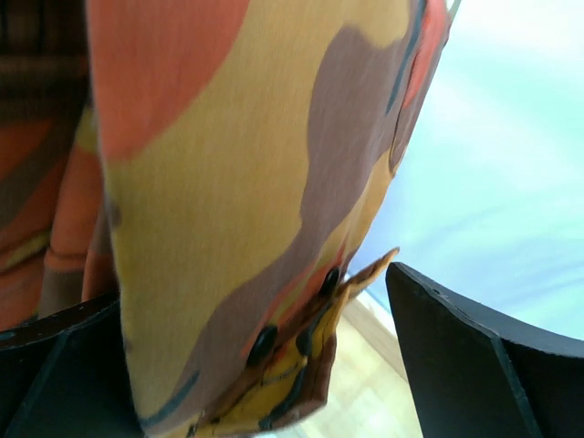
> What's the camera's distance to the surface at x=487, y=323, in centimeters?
8cm.
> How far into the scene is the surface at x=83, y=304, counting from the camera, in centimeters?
10cm.
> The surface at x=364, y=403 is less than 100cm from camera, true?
Yes.
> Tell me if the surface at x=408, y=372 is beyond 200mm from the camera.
No.
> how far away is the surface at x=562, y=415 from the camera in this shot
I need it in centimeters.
6cm.
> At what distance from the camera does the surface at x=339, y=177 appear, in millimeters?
131mm.
